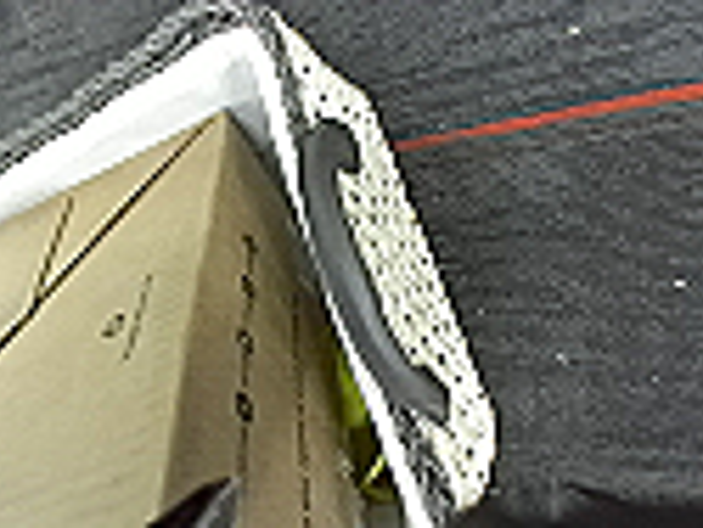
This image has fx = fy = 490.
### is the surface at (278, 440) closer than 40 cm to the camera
Yep

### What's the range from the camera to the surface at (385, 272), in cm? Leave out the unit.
26.4

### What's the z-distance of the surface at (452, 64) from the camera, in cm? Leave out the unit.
35.9

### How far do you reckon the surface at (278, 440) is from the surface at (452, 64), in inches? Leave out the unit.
11.4

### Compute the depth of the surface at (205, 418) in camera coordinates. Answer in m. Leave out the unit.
0.147

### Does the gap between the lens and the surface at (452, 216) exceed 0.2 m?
Yep

